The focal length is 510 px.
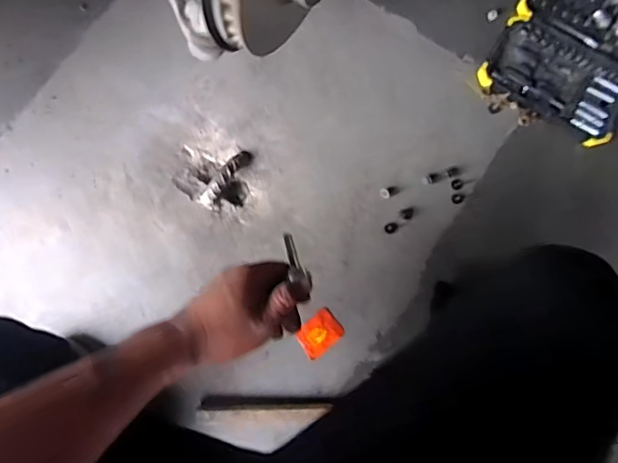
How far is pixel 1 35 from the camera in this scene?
34.63 inches

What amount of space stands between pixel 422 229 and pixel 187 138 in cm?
45.2

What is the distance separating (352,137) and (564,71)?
1.363 feet

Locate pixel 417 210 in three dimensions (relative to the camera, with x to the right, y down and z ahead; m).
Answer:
(0.190, -0.038, 0.907)

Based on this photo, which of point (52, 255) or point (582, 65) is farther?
point (582, 65)

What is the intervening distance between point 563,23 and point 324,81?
0.47 m

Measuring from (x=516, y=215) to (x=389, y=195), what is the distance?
0.682 feet

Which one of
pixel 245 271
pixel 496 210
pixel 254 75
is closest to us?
pixel 245 271

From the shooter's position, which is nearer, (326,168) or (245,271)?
(245,271)

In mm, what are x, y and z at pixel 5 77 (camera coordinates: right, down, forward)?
(-551, -279, 901)

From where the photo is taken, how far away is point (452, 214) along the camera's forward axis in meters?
0.90

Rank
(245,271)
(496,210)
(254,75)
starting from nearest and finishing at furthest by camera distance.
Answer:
1. (245,271)
2. (496,210)
3. (254,75)

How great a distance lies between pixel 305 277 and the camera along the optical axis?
48.1 centimetres

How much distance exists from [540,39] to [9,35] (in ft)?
3.17

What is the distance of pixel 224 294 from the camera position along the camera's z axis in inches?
17.53

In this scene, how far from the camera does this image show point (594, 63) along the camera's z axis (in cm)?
94.5

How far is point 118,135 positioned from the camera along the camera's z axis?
90.1cm

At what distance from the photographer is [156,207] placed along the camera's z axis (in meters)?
0.90

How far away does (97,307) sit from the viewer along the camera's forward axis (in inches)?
33.56

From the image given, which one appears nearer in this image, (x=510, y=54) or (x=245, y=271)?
(x=245, y=271)

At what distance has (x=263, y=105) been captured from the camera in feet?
3.04

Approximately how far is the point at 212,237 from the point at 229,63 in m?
0.33

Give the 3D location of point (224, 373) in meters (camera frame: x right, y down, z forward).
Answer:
(-0.140, 0.235, 0.851)
